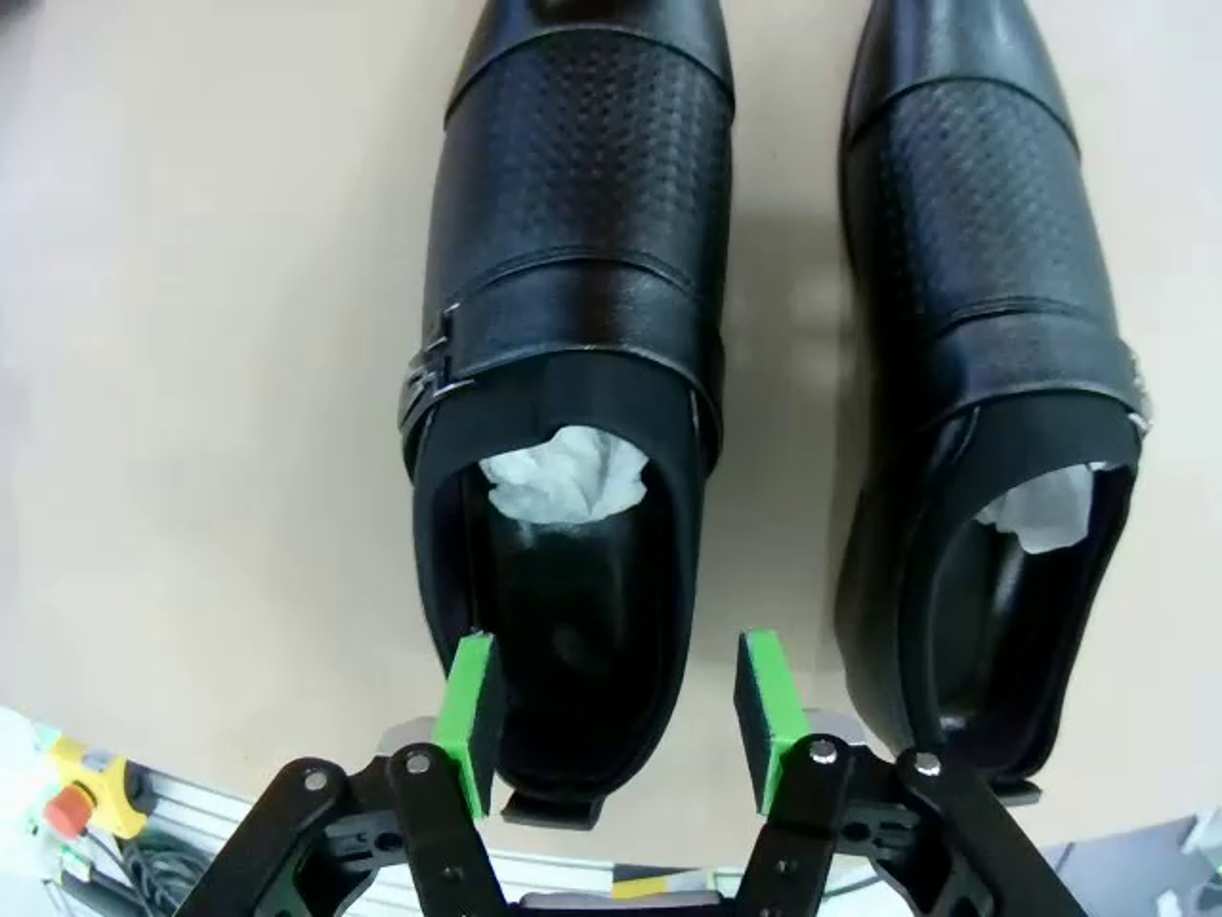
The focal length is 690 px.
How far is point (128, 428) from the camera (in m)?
0.242
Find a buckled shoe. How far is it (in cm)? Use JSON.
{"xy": [571, 344], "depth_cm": 14.1}
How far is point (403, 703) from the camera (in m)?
0.270
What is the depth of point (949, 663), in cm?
19.4
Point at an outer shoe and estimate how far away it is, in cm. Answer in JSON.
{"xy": [991, 344], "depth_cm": 14.3}
